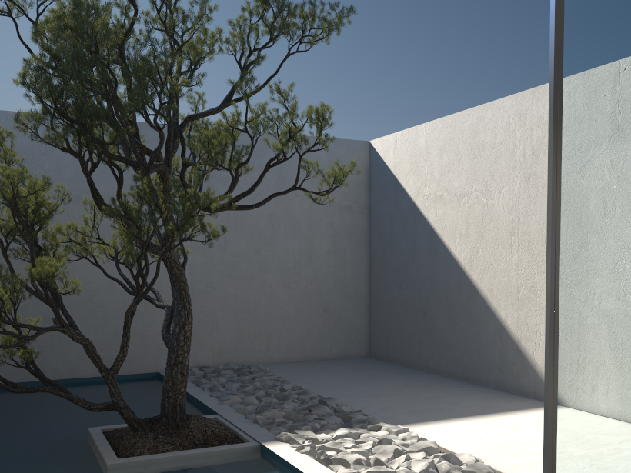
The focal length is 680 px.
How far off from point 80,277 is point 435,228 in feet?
12.6

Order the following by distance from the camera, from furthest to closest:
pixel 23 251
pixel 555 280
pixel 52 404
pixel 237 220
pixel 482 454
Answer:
pixel 237 220 > pixel 52 404 > pixel 23 251 > pixel 482 454 > pixel 555 280

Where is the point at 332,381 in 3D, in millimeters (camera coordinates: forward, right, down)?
(6859, 177, 1486)

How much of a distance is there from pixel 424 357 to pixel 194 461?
12.5 ft

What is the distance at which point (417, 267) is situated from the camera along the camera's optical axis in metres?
7.71

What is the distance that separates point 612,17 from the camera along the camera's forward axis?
247 centimetres

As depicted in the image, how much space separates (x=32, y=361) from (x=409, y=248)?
4.53 metres

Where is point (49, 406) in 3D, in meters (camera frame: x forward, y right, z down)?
(6.00, -2.37, 1.51)

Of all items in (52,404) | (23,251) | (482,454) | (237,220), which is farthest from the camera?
(237,220)

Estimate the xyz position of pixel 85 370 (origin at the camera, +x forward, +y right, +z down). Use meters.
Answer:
(7.23, -2.46, 1.43)

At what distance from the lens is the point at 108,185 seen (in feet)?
24.3

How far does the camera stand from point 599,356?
7.93ft

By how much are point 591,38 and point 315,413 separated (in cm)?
365

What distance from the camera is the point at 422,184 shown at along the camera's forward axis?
767 cm

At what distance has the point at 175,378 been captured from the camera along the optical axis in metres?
4.60

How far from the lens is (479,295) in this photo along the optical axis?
6699 mm

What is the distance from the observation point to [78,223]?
23.9 feet

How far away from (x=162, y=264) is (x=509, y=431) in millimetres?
4339

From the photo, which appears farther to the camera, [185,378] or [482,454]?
[185,378]

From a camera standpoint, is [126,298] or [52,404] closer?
[52,404]

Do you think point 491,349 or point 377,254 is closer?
point 491,349

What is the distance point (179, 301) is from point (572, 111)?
10.3 ft

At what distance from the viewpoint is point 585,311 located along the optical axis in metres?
2.39
